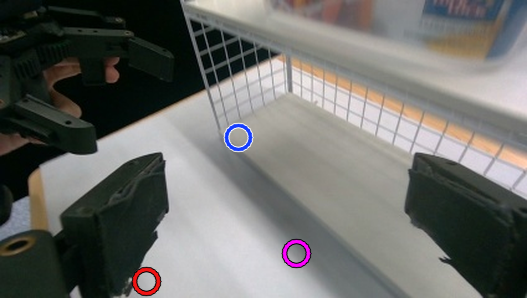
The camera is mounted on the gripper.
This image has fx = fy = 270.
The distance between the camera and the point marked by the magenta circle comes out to 288 mm.
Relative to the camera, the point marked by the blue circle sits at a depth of 417 mm.
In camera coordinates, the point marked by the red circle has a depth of 290 mm.
